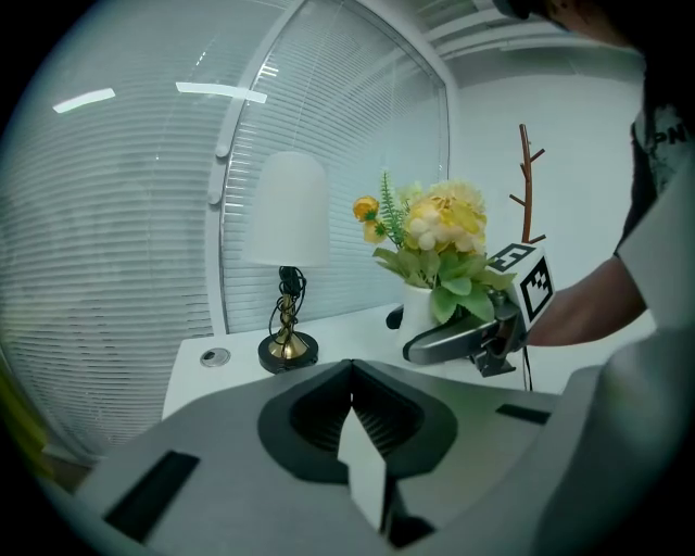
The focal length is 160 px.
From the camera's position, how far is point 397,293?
732 millimetres

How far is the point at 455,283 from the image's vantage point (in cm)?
11.6

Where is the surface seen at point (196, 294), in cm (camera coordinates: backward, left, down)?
(-28.2, 33.1, 3.7)

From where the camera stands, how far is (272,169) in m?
0.186

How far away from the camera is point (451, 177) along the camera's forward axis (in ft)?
2.657

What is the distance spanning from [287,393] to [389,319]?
0.572 feet

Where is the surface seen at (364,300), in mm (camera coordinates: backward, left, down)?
(-603, -63, 84)

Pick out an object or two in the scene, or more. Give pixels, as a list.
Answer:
- bouquet (441, 230)

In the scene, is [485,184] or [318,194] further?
[485,184]

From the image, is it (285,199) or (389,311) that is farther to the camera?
(389,311)

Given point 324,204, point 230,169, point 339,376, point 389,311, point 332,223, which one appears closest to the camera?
point 339,376

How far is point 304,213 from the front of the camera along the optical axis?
0.667 ft

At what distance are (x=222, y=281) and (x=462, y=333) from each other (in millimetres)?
428

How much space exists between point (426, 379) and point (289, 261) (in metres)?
0.190

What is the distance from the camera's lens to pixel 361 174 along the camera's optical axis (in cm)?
47.0

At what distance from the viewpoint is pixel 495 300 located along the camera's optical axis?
13.0cm

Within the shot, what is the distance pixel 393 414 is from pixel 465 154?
49.34 inches

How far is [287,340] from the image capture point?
0.919ft
